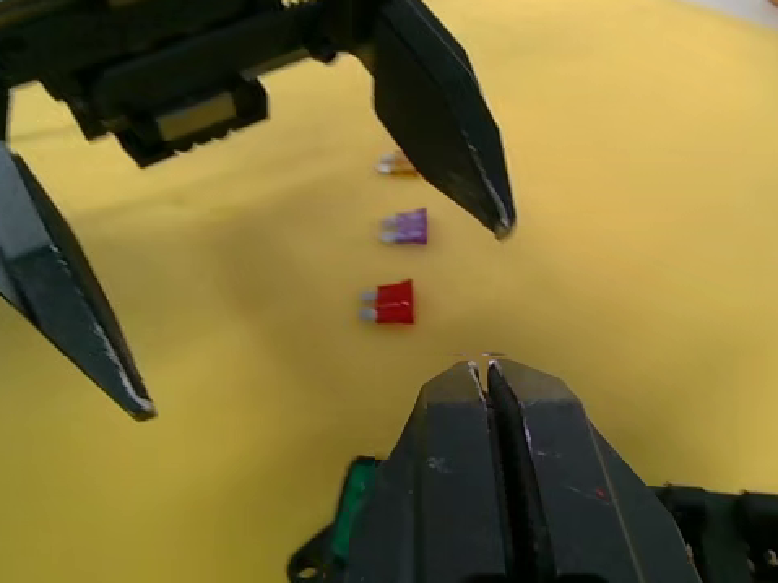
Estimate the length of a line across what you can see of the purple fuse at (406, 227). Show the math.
Physical span ~ 1.7 cm
Opposite edges: (382, 227), (427, 227)
Span in the image = 427 - 382 = 45 px
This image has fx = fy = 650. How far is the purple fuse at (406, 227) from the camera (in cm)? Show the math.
Distance = focal length * physical span / span in the image = 650 * 1.7 / 45 = 24.6 cm
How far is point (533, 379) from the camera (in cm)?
8.5
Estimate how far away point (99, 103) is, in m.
0.136
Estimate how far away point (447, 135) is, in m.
0.139
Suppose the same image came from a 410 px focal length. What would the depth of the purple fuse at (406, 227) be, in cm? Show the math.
Distance = focal length * physical span / span in the image = 410 * 1.7 / 45 = 15.5 cm
